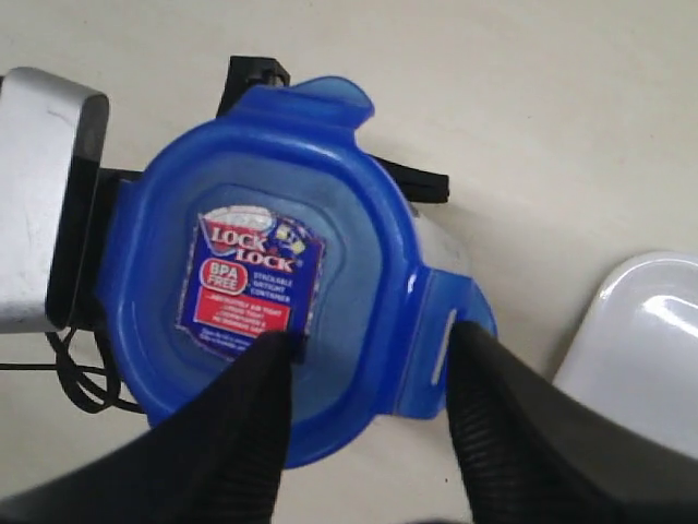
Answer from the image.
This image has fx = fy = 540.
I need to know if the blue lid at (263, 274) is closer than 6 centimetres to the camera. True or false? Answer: false
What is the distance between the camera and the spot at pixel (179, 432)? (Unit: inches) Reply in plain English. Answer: The spot at pixel (179, 432) sits 2.9 inches from the camera.
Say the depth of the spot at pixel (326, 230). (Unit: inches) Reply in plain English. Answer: In this image, the depth of the spot at pixel (326, 230) is roughly 4.6 inches.
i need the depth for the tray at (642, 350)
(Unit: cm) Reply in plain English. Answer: Measured from the camera, the tray at (642, 350) is 25.4 centimetres away.
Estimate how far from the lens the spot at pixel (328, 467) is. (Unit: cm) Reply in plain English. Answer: The spot at pixel (328, 467) appears at a camera distance of 30.1 centimetres.
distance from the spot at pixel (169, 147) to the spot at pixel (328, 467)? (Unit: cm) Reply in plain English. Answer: The spot at pixel (169, 147) and the spot at pixel (328, 467) sit about 23.1 centimetres from each other.
